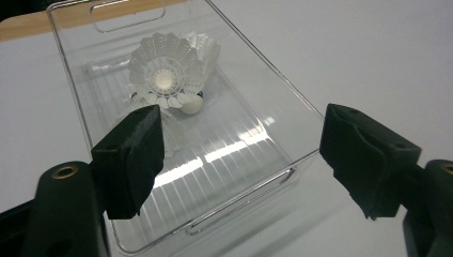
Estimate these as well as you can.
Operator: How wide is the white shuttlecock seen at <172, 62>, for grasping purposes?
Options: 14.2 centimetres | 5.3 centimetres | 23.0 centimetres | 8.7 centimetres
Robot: 8.7 centimetres
